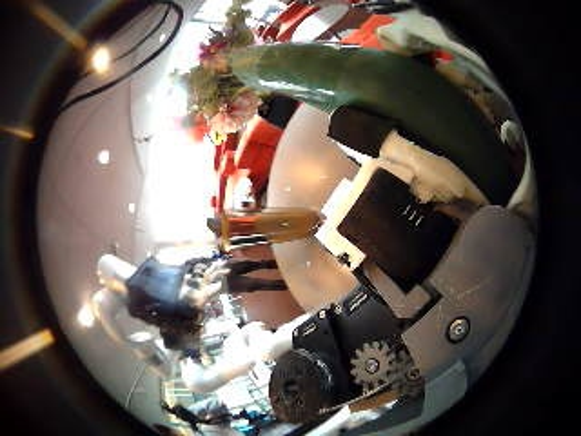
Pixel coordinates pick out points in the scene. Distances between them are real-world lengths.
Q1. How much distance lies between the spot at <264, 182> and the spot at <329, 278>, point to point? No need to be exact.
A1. 2.00 m.

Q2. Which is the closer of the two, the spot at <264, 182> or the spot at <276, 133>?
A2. The spot at <276, 133>.

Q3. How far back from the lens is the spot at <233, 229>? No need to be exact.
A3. 0.29 m.

